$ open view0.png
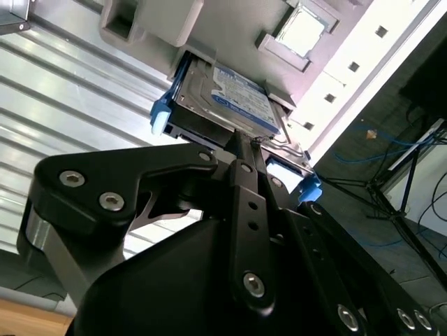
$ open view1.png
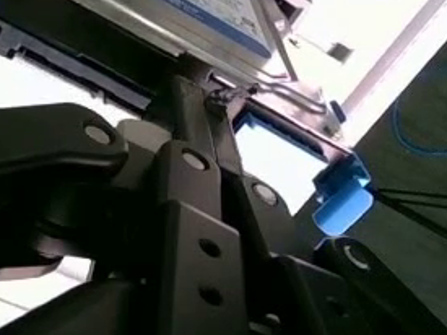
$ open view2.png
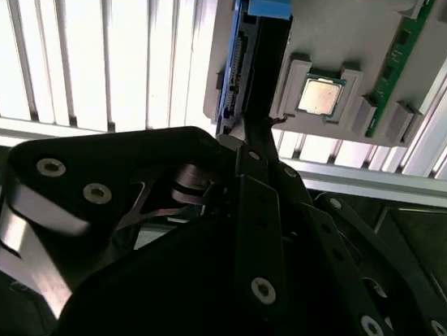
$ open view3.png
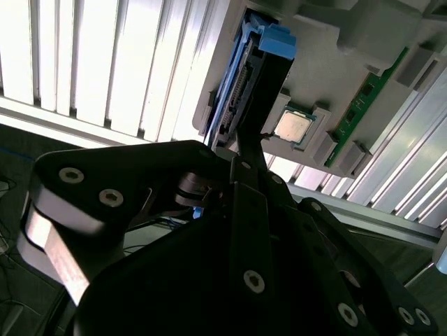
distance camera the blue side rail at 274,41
4.7 inches

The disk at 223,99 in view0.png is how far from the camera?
7.7 inches

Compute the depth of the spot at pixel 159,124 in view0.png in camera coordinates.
6.0 inches

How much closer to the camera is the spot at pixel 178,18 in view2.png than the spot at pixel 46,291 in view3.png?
65.5 inches

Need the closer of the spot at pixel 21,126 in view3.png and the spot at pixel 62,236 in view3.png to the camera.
the spot at pixel 62,236 in view3.png

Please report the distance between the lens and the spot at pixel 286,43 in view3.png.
4.7 inches

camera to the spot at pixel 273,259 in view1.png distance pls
4.1 inches

